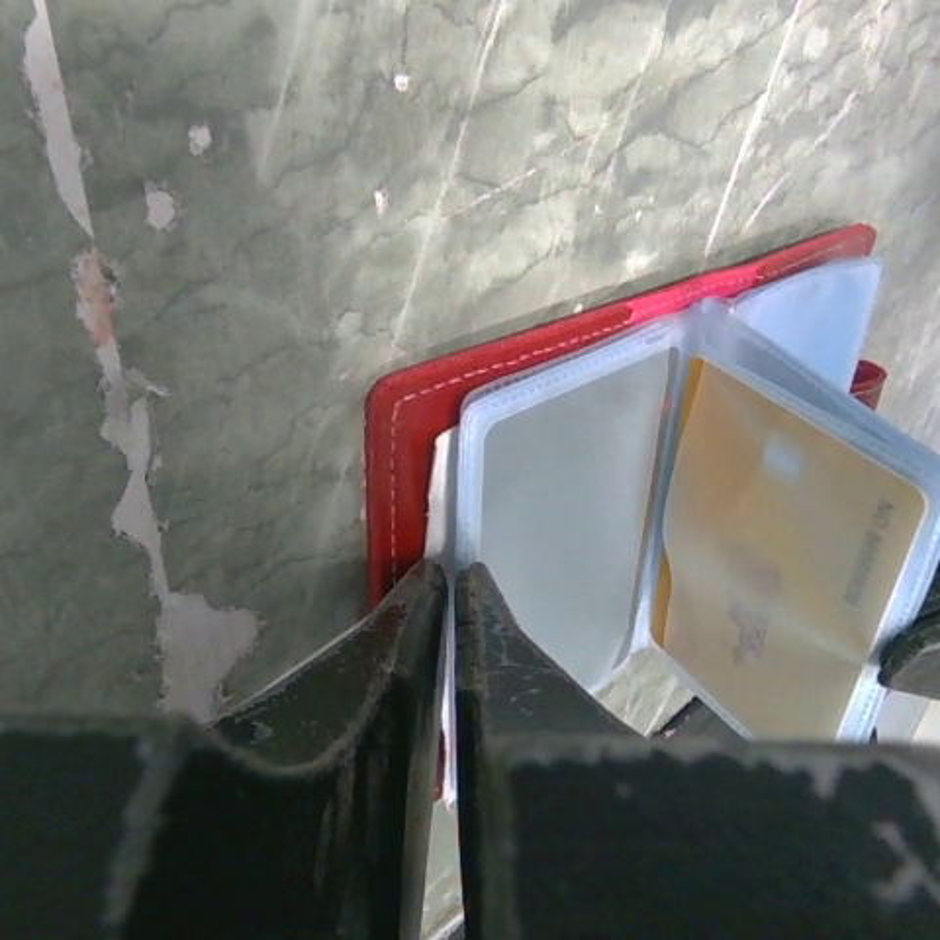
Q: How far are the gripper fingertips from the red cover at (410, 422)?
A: I'd put it at 3.1 centimetres.
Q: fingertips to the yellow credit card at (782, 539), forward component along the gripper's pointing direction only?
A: The yellow credit card at (782, 539): 1.7 centimetres.
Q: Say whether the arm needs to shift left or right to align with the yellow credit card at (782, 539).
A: Pretty sure it's right.
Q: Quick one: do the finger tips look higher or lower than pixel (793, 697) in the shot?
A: The finger tips are higher in the shot.
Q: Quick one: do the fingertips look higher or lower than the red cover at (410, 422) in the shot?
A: The fingertips are lower in the shot.
